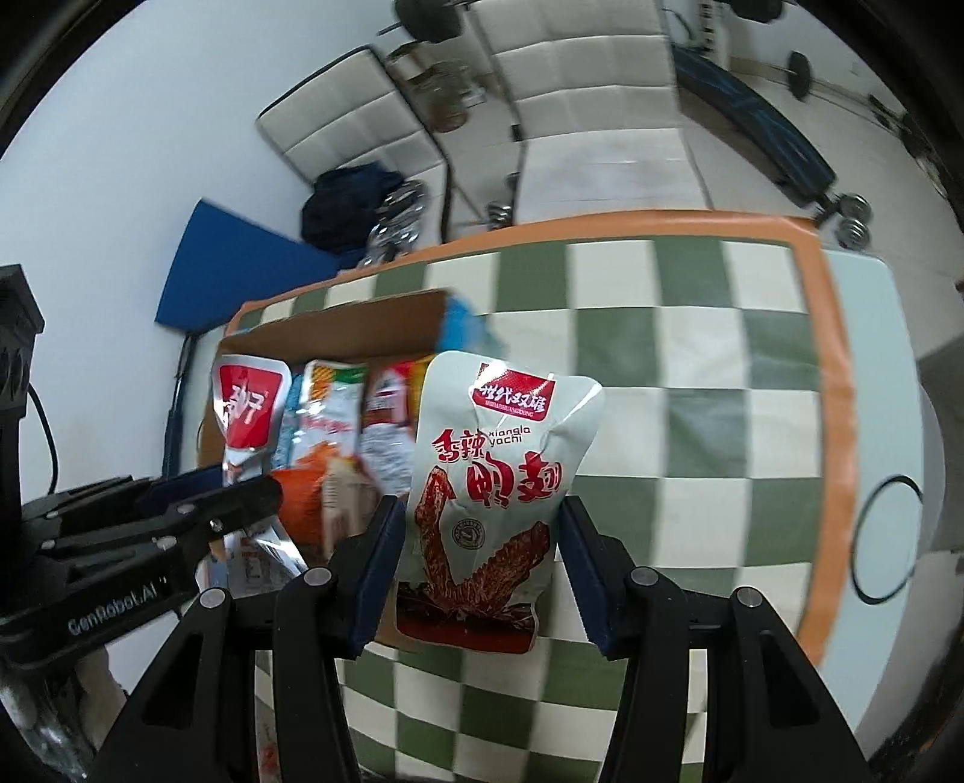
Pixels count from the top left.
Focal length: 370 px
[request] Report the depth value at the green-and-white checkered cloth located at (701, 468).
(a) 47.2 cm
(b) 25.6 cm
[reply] b
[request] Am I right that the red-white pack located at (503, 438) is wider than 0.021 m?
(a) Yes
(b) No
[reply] a
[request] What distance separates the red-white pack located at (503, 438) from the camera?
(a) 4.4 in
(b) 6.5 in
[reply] a
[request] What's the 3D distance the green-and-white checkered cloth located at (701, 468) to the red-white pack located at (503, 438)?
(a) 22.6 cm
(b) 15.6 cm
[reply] a
